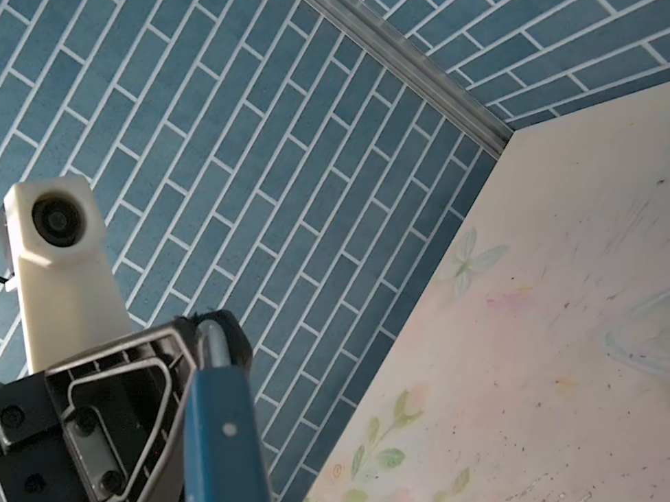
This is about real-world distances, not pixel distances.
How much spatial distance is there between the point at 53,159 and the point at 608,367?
675 mm

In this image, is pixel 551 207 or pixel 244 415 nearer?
pixel 244 415

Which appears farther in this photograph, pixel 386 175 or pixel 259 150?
pixel 386 175

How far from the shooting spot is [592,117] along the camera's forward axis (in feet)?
2.245

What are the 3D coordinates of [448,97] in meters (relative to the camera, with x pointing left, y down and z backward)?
(-0.161, -0.215, -0.811)

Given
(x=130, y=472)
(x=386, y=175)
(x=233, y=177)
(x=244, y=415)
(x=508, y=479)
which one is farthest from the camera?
(x=386, y=175)

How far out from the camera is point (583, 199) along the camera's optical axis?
0.609m

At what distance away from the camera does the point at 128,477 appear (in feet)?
0.402

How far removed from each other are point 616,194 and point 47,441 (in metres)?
0.594

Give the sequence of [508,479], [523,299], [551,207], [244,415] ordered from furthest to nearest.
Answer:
[551,207] > [523,299] > [508,479] > [244,415]

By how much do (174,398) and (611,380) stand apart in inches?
17.26

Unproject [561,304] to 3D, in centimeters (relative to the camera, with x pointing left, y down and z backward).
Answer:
(-22.3, 5.7, -54.1)

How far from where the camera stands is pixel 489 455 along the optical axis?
493mm

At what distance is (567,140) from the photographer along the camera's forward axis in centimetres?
69.9

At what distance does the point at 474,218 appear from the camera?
764mm

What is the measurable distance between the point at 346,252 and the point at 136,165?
34.8 centimetres

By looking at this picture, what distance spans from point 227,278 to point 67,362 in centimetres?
58.0

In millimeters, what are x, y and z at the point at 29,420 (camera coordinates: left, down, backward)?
(93, 49, -122)

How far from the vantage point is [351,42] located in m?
0.770

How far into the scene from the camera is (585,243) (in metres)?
0.567

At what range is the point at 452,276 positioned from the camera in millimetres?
725

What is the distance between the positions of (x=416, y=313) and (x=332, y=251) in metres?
0.154

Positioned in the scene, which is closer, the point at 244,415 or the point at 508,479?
the point at 244,415
